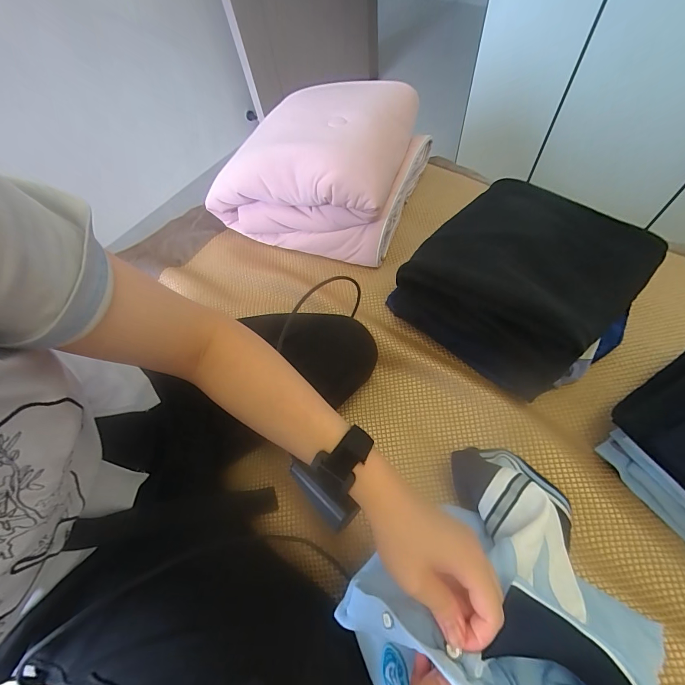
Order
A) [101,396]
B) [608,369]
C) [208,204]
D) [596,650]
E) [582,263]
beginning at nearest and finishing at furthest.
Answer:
[596,650] < [101,396] < [582,263] < [608,369] < [208,204]

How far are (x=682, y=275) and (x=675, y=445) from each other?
15.35 inches

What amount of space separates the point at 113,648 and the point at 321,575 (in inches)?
8.92

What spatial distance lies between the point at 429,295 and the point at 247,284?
35.2 centimetres

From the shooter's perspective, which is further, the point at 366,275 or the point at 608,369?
the point at 366,275

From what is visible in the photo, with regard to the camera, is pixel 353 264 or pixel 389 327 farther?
pixel 353 264

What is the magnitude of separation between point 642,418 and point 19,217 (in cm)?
57.7

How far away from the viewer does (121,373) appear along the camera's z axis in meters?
0.383

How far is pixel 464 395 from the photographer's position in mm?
506

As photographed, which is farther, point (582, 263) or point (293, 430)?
point (582, 263)

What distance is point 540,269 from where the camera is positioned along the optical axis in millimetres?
427

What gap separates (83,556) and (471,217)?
2.072ft

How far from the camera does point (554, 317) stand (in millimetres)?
394

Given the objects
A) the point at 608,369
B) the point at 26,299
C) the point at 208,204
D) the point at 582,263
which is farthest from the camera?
the point at 208,204

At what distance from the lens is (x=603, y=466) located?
45.7 centimetres

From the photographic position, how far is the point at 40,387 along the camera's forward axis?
0.204m

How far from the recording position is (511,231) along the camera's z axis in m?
0.469

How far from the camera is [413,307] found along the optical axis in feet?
1.786

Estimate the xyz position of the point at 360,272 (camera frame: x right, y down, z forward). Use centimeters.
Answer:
(3.5, -13.7, 65.7)

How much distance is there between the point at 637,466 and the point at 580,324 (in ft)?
0.693

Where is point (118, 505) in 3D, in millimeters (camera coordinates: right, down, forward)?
(-218, 158, 326)

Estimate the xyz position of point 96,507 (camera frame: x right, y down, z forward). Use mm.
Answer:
(-226, 152, 309)

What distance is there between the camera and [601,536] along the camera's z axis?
1.382 feet
